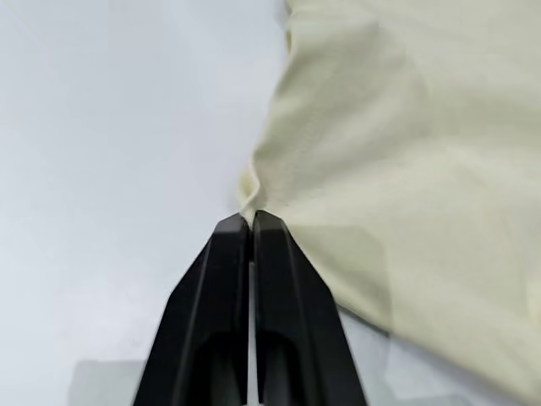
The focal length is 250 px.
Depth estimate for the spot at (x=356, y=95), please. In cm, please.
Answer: about 11.4 centimeters
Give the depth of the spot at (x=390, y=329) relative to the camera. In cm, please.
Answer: about 9.0 centimeters
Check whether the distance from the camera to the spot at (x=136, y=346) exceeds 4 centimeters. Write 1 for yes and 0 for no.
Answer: 1
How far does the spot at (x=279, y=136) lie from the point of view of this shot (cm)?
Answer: about 10.3 centimeters
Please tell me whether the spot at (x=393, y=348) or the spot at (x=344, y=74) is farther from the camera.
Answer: the spot at (x=344, y=74)
